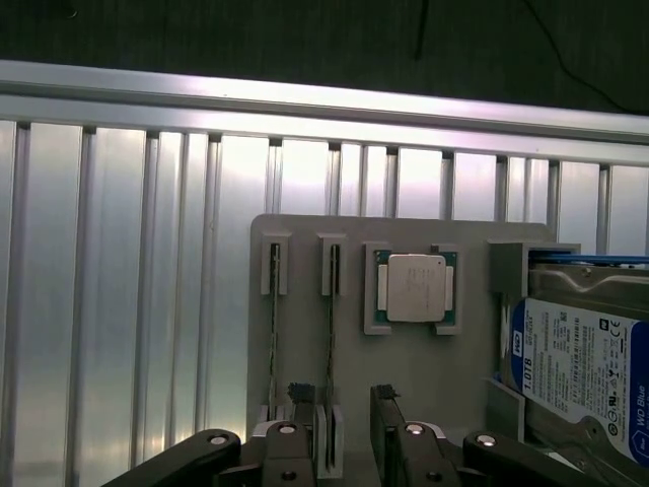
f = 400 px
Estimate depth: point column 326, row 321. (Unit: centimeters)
I'd say 26.0 cm.
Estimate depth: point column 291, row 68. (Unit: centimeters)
I'd say 111.0 cm.
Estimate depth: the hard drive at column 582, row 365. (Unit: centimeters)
I'd say 19.4 cm.
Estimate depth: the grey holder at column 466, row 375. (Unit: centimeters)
I'd say 27.0 cm.
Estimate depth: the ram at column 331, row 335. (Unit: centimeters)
I'd say 25.8 cm.
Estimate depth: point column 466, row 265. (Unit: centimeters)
I'd say 27.1 cm.
